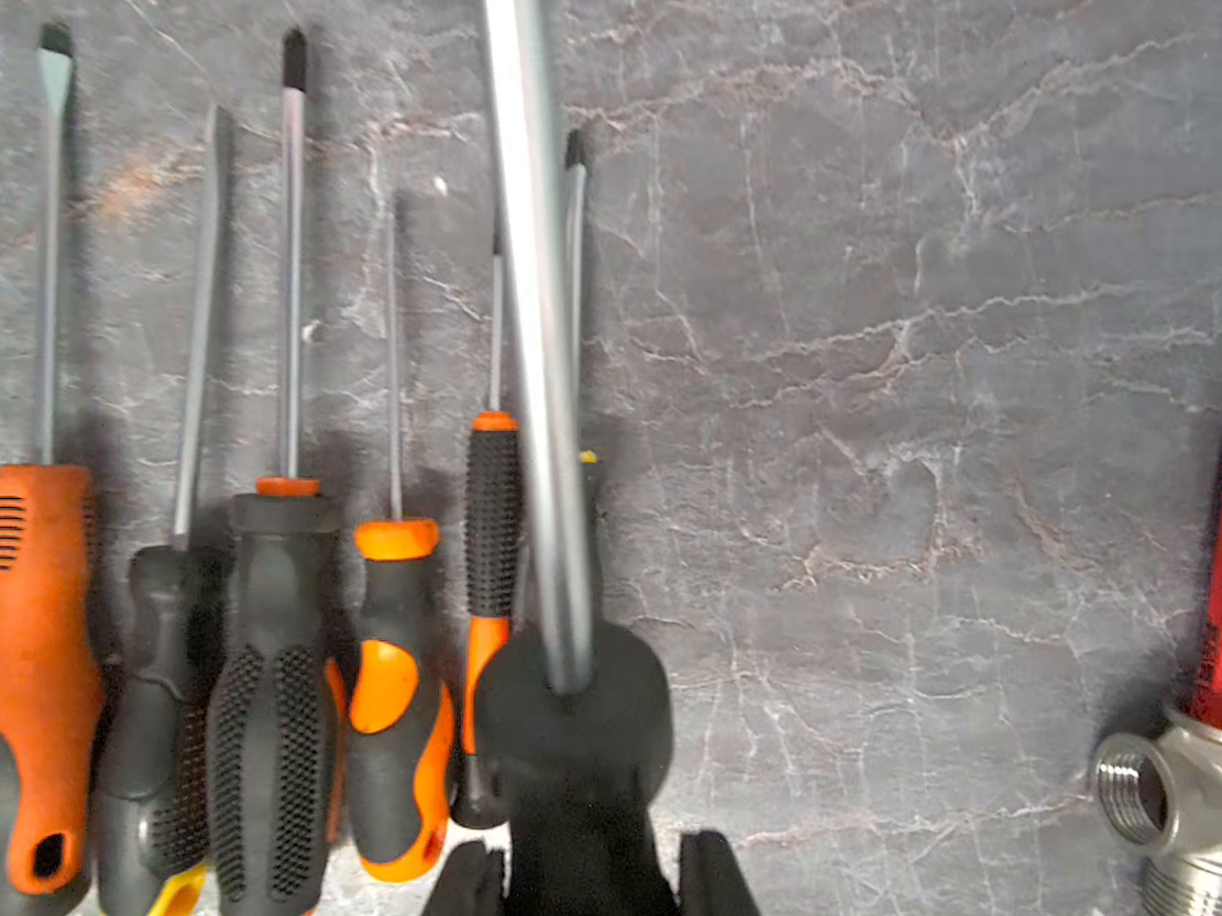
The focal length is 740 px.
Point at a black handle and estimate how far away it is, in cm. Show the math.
Position in the image: (147, 793)
Opposite edges: (105, 742), (203, 746)
Size in the image = √((203 − 105)² + (746 − 742)²) = 98 px
Physical size ≈ 2.2 cm
Distance = focal length × physical size / size in the image = 740 × 2.2 / 98 = 16.6 cm
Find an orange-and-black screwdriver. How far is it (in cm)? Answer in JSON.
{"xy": [404, 697], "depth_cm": 17.2}
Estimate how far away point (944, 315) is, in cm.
18.6
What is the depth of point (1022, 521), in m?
0.189
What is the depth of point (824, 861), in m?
0.195
